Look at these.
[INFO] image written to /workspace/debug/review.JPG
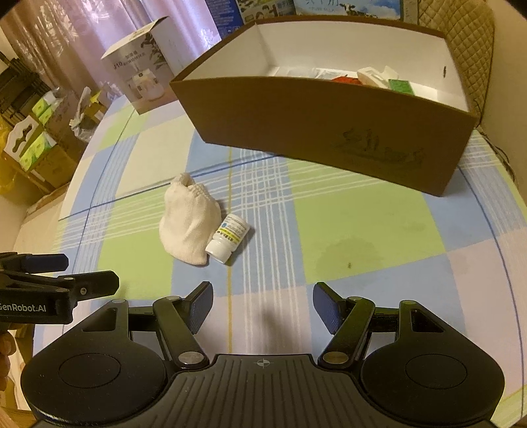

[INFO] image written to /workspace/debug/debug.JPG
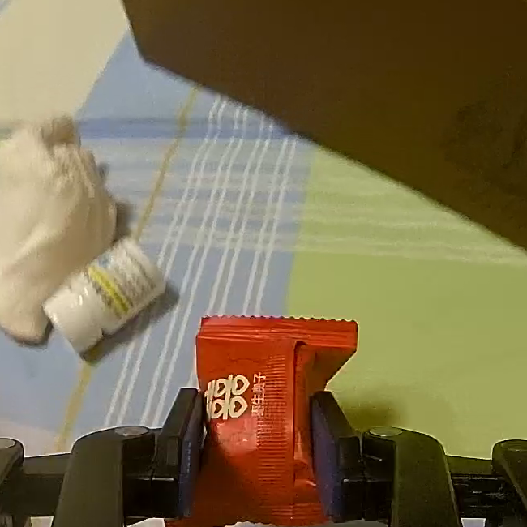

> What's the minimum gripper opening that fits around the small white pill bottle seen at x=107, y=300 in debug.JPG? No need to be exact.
3 cm
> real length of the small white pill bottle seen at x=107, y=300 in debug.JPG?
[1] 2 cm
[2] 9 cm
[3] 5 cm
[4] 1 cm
[3] 5 cm
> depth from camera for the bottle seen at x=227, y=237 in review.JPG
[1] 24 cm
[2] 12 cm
[1] 24 cm
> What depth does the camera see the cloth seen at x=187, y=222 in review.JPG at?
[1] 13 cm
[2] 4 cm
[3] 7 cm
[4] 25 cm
[4] 25 cm
